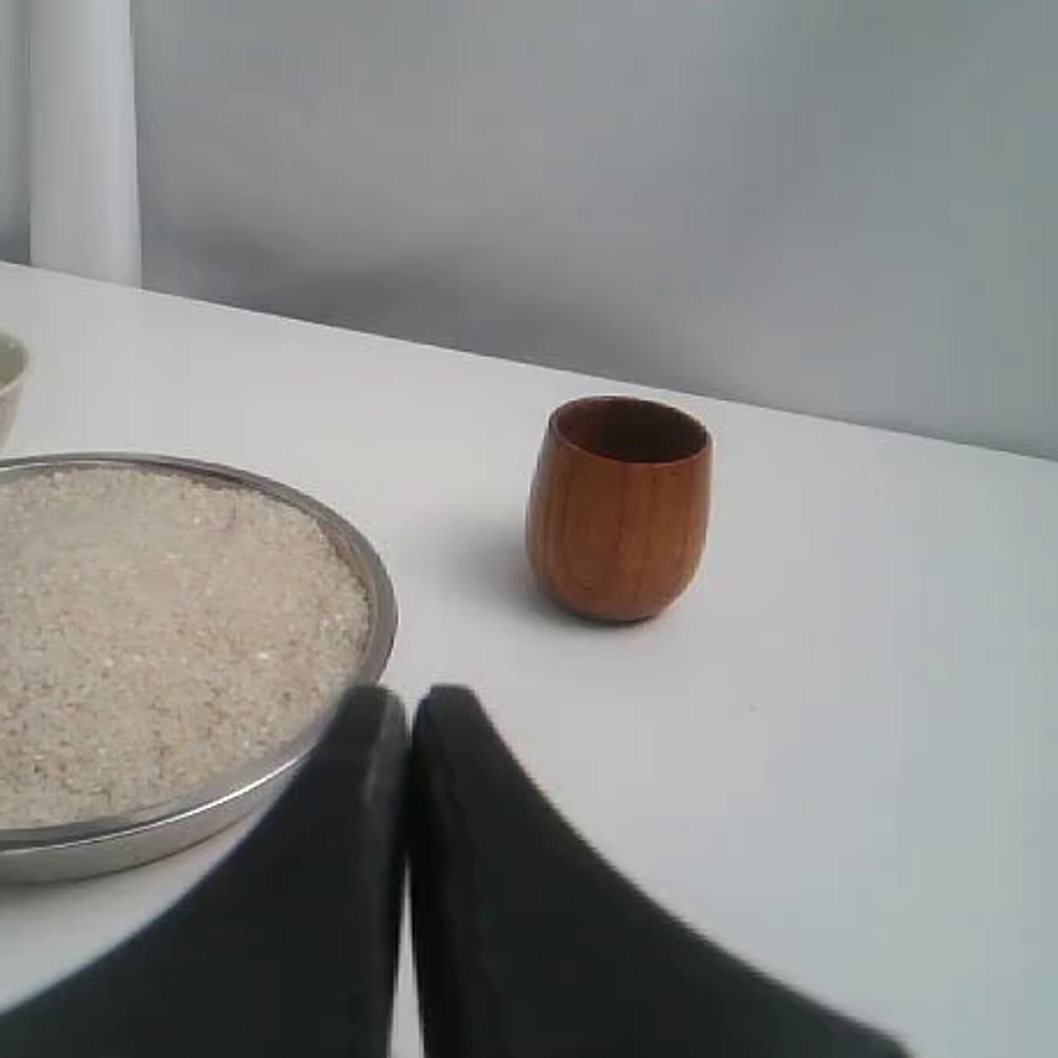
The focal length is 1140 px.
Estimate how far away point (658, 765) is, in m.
0.400
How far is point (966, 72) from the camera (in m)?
0.619
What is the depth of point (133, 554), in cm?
43.8
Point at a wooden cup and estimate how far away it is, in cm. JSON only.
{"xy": [616, 508], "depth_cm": 43.6}
